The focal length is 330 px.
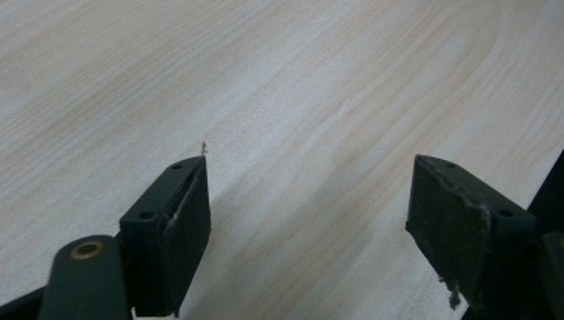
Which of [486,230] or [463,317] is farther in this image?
[463,317]

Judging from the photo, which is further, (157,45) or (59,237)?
(157,45)

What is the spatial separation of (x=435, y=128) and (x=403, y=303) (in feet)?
0.230

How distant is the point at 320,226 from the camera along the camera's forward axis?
0.118 metres

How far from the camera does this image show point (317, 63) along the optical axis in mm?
142

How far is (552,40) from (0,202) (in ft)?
0.794

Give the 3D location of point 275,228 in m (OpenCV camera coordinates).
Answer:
(-0.002, 0.024, 0.117)

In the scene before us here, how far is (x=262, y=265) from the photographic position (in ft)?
0.368

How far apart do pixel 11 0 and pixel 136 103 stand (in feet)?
0.244

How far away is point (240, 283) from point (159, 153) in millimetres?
55

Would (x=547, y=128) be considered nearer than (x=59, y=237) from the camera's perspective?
No

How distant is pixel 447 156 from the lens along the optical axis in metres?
0.133

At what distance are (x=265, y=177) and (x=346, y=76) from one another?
5.7 centimetres

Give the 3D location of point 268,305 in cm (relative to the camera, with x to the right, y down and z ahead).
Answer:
(-0.4, 4.7, 10.8)

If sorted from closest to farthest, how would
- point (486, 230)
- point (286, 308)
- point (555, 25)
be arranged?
1. point (486, 230)
2. point (286, 308)
3. point (555, 25)

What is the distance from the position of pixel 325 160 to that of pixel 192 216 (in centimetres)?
6.3

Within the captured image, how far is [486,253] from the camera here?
2.54 inches

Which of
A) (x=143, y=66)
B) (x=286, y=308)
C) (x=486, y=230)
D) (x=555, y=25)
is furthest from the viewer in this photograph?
(x=555, y=25)

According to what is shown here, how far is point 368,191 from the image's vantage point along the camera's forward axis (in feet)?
0.409

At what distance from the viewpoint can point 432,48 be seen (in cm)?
15.2

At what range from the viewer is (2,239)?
0.351 feet

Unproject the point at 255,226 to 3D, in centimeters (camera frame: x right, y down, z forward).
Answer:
(-0.9, 2.3, 11.6)

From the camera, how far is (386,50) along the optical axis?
0.149 meters
